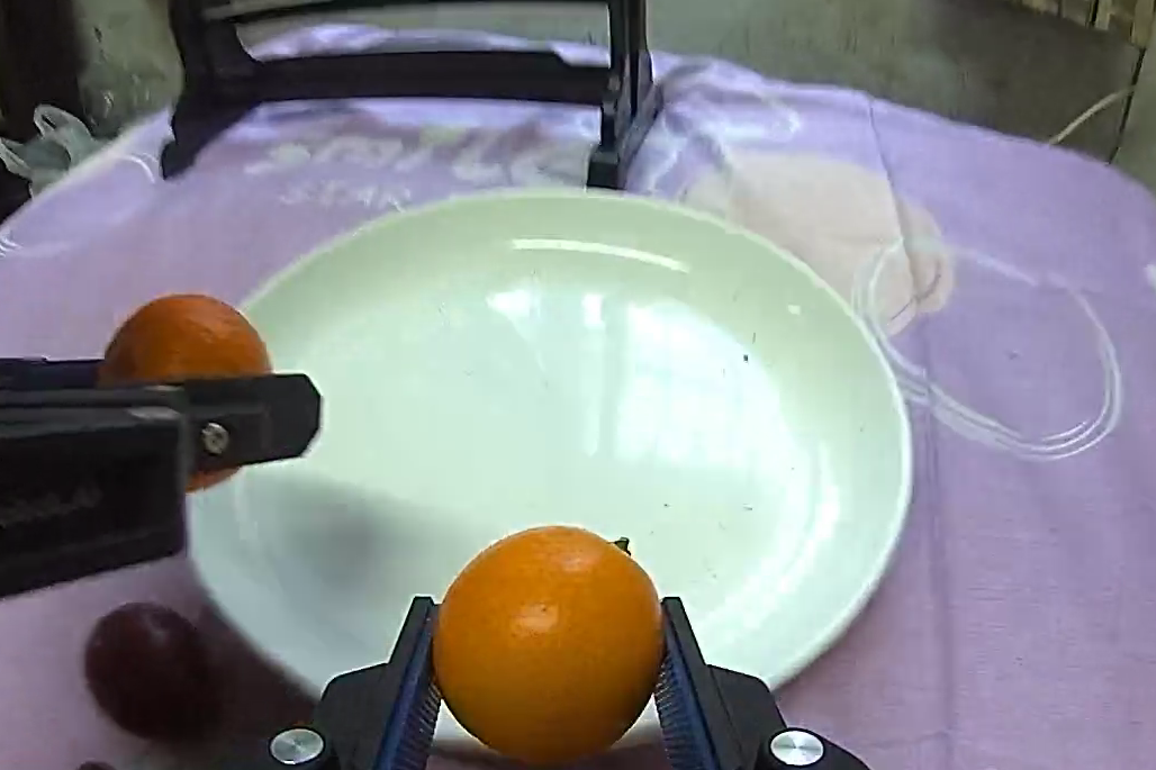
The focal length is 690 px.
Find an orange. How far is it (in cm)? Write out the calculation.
Pixel: (548, 637)
Opposite edges: (433, 646), (660, 646)
Size in pixels = 660 - 433 = 227 px
Physical size ≈ 3.5 cm
Depth = focal length · physical size / size in pixels = 690 · 3.5 / 227 = 10.6 cm
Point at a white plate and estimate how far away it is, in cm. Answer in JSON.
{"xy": [611, 363], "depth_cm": 27.3}
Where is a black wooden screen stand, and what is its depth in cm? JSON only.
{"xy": [223, 79], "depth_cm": 45.9}
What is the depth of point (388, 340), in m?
0.287
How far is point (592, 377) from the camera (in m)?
0.268
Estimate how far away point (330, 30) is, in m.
0.585
